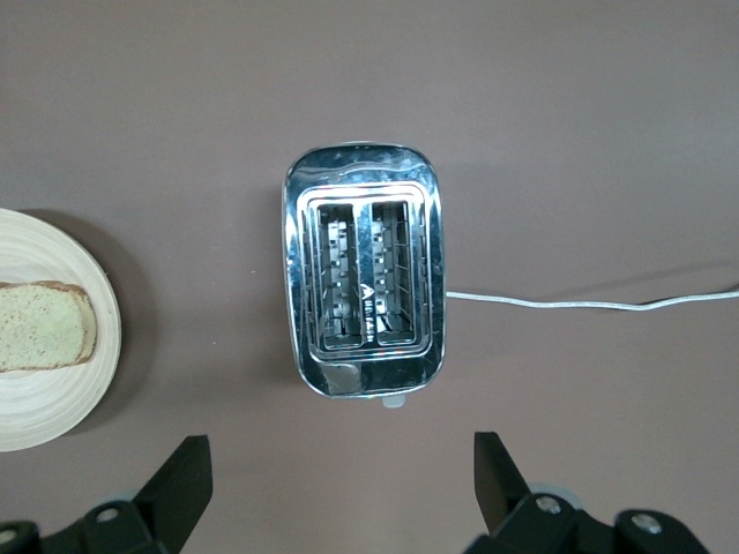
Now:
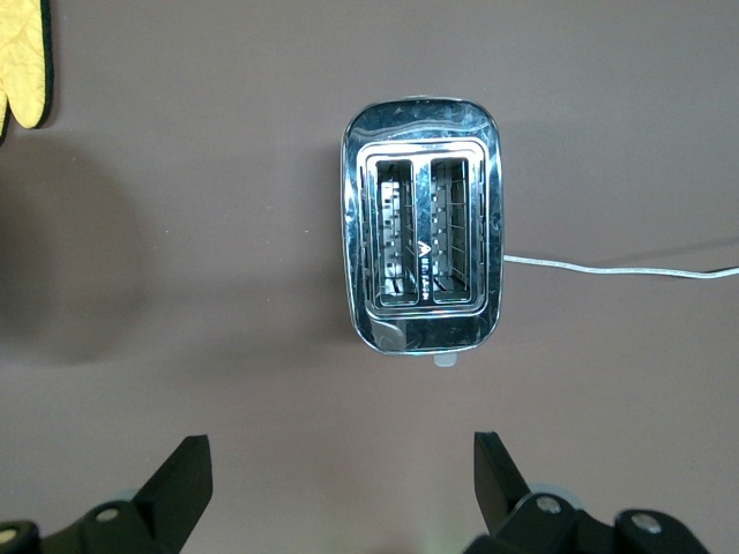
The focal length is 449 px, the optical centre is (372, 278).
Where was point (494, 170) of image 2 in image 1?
[434, 212]
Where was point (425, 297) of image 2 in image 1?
[369, 339]
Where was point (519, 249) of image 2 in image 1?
[466, 286]
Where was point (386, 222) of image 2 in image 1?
[332, 262]
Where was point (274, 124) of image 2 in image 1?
[218, 164]
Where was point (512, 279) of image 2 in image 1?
[460, 316]
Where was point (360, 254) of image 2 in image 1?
[303, 297]
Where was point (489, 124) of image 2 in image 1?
[427, 168]
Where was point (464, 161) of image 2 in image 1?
[405, 203]
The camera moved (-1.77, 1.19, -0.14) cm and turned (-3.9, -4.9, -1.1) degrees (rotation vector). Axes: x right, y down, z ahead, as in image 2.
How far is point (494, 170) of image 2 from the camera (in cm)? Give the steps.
In image 1: (434, 212)
Lens distortion: small
Corrected for the turn = (434, 212) rotated by (3.9, 4.9, 1.1) degrees = (476, 181)
Disparity in x = 476 - 494 = -18 px
Pixels from centre = 476 - 372 = 104 px
Depth = (focal length * move right - pixels from centre * move ahead) / disparity = (449 * (-1.77) - 104 * (-0.14)) / (-18) = (-794.73 - (-14.56)) / (-18) = -780.17 / (-18) = 43.3 cm
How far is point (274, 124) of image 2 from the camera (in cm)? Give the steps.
In image 1: (218, 164)
Lens distortion: small
Corrected for the turn = (218, 164) rotated by (3.9, 4.9, 1.1) degrees = (260, 132)
Disparity in x = 260 - 274 = -14 px
Pixels from centre = 260 - 372 = -112 px
Depth = (focal length * move right - pixels from centre * move ahead) / disparity = (449 * (-1.77) - (-112) * (-0.14)) / (-14) = (-794.73 - 15.68) / (-14) = -810.41 / (-14) = 57.9 cm
